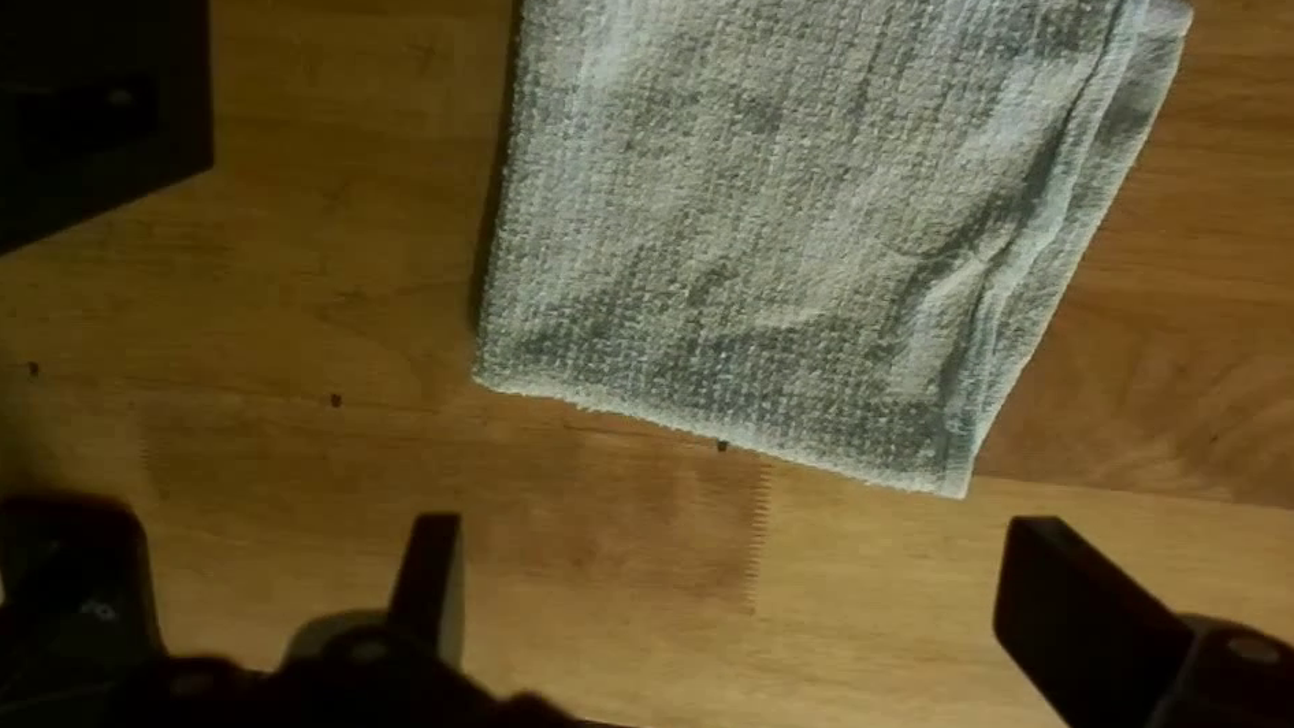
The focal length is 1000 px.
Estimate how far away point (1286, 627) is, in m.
0.393
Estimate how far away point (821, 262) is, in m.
0.355
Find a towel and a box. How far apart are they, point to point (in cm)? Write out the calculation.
Towel: at (759, 188), depth ≈ 34.8 cm
Box: at (89, 133), depth ≈ 32.0 cm
Offset in the image plane ≈ 22.0 cm
Depth offset = 34.8 − 32.0 = 2.8 cm
Distance = √(offset in the image plane² + depth offset²) = √(22.0² + 2.8²) = 22.2 cm
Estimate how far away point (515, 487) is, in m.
0.429
